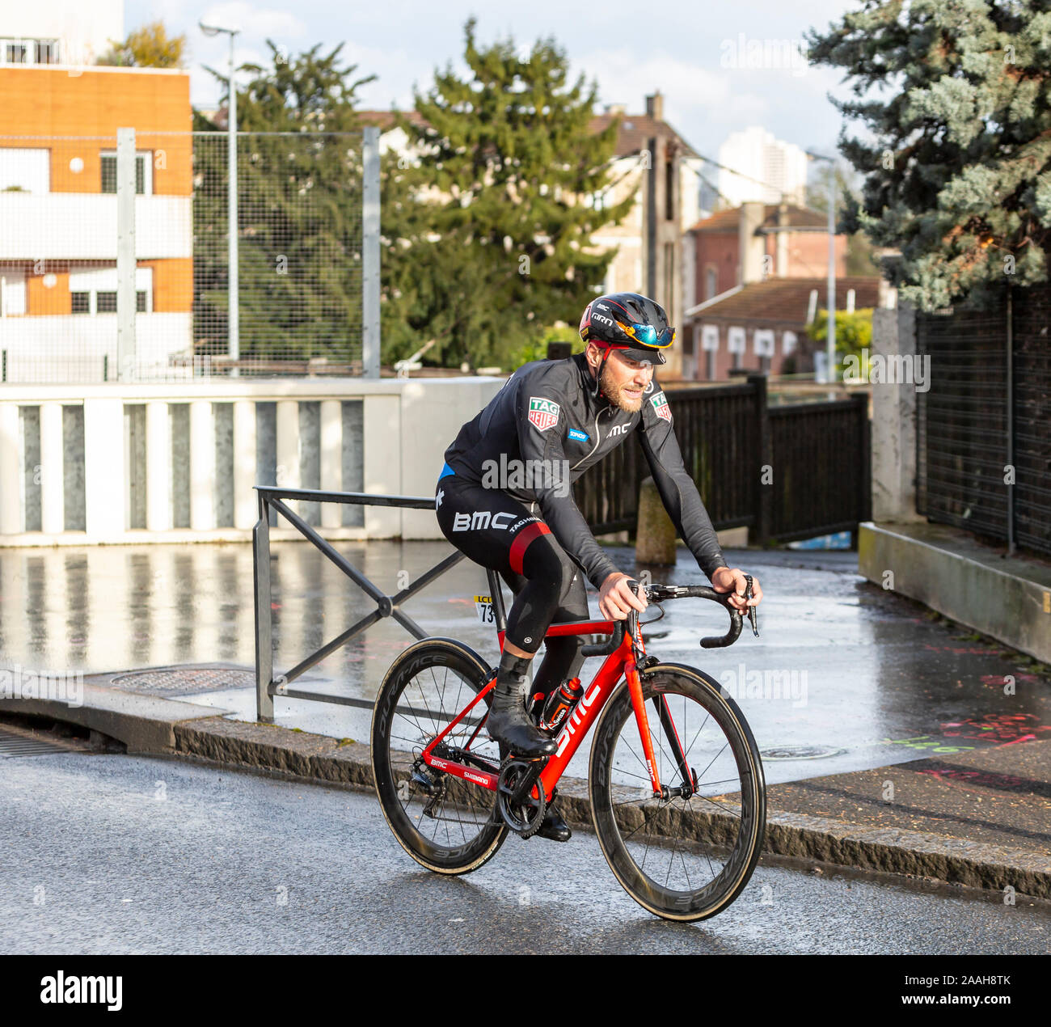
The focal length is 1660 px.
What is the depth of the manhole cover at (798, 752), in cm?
684.8
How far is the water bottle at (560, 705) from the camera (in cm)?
518.0
